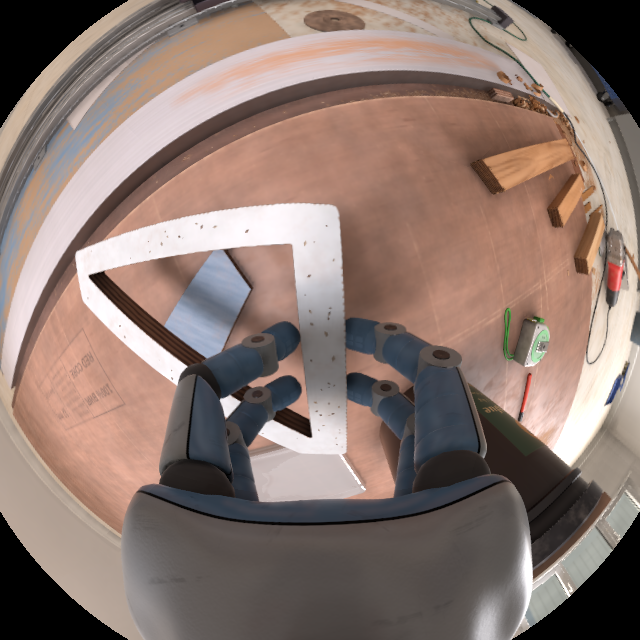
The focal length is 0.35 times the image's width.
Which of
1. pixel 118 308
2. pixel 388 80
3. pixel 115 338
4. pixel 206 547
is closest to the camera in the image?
pixel 206 547

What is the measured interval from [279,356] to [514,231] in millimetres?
344

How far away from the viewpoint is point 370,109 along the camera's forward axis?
6.63 inches

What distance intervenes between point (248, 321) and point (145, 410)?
0.235 m

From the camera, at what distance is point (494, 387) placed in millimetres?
282

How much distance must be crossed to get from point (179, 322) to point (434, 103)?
40.9 centimetres

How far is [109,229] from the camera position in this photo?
188 millimetres

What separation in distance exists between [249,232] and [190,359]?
3.66 inches

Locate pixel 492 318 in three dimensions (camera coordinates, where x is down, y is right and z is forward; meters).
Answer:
(-0.002, 0.238, 0.247)

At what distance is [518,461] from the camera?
0.327ft

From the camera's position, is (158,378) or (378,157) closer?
(378,157)

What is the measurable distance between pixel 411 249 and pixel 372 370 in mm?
142

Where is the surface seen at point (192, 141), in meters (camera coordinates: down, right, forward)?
(-0.202, -0.144, 0.168)

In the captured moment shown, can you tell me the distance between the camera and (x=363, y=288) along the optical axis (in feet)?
0.736

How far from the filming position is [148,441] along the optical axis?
0.267 m

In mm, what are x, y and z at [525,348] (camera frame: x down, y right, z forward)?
(44, 317, 242)

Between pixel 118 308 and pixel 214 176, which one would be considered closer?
pixel 118 308

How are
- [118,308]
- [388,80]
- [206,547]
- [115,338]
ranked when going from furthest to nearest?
1. [115,338]
2. [388,80]
3. [118,308]
4. [206,547]

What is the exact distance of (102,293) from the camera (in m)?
0.110

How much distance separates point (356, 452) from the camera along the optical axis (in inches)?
11.37

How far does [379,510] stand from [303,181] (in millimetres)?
235

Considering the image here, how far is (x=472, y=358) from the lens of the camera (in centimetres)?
26.1
